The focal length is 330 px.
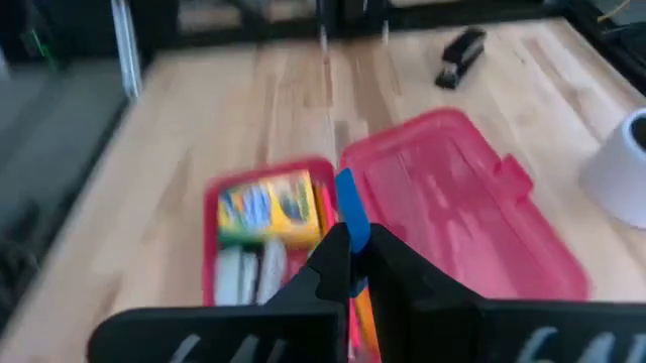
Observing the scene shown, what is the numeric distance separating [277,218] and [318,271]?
25.1 cm

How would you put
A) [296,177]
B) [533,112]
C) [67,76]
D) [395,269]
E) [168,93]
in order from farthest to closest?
1. [67,76]
2. [168,93]
3. [533,112]
4. [296,177]
5. [395,269]

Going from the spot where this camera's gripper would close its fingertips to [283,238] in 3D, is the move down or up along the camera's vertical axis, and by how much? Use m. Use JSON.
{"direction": "down", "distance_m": 0.035}

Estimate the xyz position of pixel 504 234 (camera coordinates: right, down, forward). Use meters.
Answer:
(0.171, 0.051, 0.318)

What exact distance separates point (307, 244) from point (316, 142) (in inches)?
5.88

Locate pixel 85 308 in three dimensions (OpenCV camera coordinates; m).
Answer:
(-0.233, 0.120, 0.308)

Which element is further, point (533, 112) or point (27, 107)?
point (27, 107)

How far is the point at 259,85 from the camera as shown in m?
0.506

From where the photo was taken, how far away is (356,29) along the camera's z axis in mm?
559

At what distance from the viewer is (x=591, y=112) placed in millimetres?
411

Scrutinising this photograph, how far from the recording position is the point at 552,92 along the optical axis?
0.441 metres

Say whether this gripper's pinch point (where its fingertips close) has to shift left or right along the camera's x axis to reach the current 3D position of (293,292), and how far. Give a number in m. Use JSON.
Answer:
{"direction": "left", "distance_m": 0.017}

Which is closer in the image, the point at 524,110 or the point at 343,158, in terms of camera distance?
the point at 343,158

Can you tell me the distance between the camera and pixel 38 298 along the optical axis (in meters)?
0.317

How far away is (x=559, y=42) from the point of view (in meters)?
0.510

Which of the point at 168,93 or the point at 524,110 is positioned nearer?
the point at 524,110

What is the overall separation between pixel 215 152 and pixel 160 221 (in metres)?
0.109

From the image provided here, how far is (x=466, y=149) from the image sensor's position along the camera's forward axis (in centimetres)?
37.7

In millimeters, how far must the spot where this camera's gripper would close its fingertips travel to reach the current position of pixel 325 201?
230

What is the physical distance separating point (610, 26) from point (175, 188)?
0.659 meters

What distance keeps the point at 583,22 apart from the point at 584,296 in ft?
1.532

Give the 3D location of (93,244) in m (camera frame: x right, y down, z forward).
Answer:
(-0.256, 0.068, 0.351)

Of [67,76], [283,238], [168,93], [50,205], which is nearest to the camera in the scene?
[283,238]

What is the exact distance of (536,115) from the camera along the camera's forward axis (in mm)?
416

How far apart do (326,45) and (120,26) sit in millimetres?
330

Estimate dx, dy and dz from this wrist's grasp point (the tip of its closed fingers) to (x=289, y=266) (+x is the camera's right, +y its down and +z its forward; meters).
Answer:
(-0.049, 0.063, 0.206)

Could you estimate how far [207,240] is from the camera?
0.308 metres
